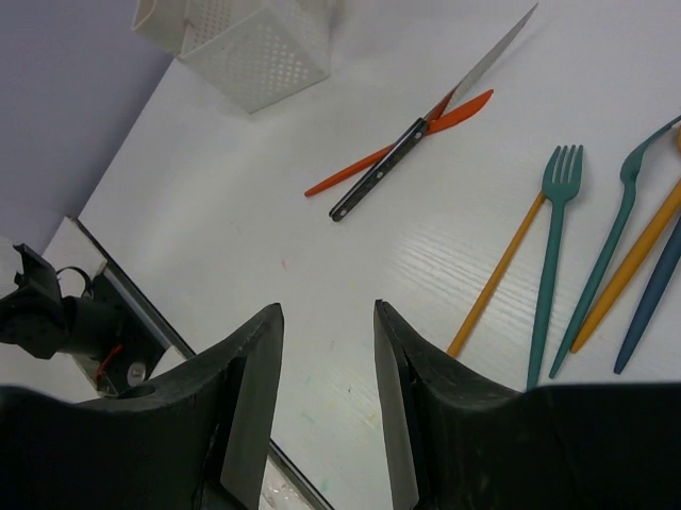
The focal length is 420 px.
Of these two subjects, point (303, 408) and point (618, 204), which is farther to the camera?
point (303, 408)

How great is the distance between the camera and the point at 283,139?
0.456 metres

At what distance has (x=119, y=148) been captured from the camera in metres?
0.661

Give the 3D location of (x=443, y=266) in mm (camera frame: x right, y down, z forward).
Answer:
(75, 6, 313)

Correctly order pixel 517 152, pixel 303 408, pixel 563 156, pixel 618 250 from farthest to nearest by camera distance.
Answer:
pixel 303 408, pixel 517 152, pixel 563 156, pixel 618 250

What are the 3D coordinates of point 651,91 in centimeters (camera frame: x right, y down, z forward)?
(20.5, -11.0, 27.5)

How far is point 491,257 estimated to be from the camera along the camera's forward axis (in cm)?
29.6

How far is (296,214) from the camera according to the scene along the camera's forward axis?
1.345 ft

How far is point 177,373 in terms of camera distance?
87mm

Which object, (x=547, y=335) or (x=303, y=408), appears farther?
(x=303, y=408)

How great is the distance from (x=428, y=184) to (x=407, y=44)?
0.161 metres

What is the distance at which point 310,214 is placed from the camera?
15.76 inches

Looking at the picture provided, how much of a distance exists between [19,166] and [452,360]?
738 mm

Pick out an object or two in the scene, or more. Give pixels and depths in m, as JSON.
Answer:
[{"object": "teal fork", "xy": [554, 244], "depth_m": 0.271}, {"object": "orange stick", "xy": [496, 278], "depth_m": 0.288}, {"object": "black-handled metal knife", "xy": [383, 172], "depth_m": 0.363}, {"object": "red-orange plastic knife", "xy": [458, 112], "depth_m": 0.348}]

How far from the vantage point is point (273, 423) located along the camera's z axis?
34.7 cm

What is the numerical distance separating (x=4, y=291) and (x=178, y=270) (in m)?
0.158

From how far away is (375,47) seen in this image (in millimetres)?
427

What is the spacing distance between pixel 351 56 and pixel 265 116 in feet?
0.391
